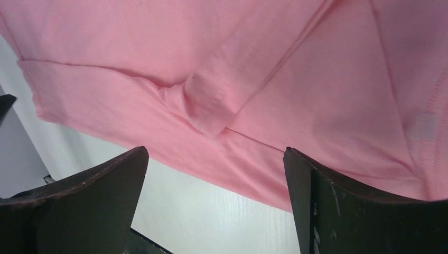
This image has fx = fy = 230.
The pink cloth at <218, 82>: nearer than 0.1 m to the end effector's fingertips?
yep
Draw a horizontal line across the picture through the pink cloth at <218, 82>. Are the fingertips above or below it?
below
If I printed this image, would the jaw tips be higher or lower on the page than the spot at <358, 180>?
higher
